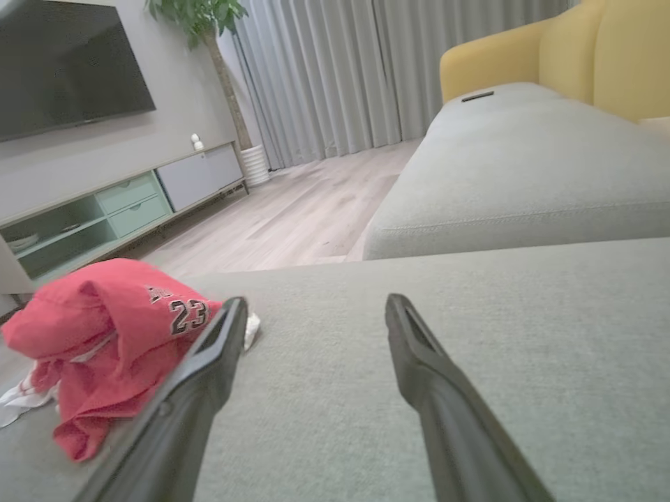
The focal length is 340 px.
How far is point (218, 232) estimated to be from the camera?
228.0 centimetres

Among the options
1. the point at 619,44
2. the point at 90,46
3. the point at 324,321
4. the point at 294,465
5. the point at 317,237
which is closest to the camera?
the point at 294,465

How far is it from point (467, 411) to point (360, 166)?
3100 mm

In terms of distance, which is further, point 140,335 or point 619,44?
point 619,44

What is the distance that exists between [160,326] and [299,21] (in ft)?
13.22

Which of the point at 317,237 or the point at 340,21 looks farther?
the point at 340,21

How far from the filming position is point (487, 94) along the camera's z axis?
1.84 meters

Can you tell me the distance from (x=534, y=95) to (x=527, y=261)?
149.0 cm

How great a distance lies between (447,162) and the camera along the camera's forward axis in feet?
2.68

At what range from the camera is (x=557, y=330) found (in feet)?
0.76

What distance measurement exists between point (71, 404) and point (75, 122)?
246.3 centimetres

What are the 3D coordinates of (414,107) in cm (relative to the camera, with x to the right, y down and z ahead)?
(77.4, -141.6, 356.6)

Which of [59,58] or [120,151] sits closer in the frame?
[59,58]

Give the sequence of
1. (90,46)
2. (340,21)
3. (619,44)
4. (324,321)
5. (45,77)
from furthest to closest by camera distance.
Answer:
(340,21) → (90,46) → (45,77) → (619,44) → (324,321)

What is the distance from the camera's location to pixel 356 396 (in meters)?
0.22

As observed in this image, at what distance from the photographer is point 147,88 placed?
2612 mm

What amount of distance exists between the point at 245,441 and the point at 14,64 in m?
2.57

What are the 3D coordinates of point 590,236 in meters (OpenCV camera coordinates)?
(0.364, -0.020, 0.510)

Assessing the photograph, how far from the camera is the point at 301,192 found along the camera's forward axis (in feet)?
8.92

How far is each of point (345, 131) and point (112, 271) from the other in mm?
3823

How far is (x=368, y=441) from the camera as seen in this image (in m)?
0.19

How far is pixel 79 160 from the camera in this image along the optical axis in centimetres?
215.9

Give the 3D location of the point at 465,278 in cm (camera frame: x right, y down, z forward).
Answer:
(12.2, 2.6, 32.8)
